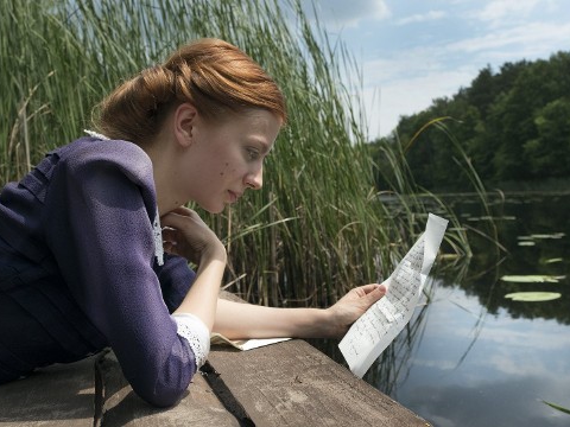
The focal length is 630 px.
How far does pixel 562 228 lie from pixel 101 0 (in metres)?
5.94

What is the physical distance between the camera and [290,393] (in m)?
0.96

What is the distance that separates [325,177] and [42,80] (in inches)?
44.3

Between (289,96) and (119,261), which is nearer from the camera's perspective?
(119,261)

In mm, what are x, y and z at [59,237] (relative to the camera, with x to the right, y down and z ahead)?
(-314, 34, 896)

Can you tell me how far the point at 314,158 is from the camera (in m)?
2.56

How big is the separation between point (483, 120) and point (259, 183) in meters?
47.0

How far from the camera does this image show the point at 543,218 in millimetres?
8705

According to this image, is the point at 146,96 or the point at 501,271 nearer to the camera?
the point at 146,96

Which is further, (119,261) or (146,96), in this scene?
(146,96)

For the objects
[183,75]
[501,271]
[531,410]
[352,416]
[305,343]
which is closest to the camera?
[352,416]

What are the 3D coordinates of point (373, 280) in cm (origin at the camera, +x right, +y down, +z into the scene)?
(40, 30, 282)

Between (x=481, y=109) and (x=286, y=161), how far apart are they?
47.0 meters

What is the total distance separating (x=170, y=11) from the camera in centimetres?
248

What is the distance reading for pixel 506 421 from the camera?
5.35ft

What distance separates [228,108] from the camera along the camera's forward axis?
3.36 feet

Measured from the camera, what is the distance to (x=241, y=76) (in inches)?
40.7

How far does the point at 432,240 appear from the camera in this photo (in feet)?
4.02

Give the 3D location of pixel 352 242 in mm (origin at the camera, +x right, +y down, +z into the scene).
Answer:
(294, 127, 2747)

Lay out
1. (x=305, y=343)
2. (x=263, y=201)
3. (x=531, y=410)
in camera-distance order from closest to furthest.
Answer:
(x=305, y=343) → (x=531, y=410) → (x=263, y=201)

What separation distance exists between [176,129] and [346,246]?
1.73 metres

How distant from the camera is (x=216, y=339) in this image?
130cm

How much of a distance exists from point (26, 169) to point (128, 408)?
133cm
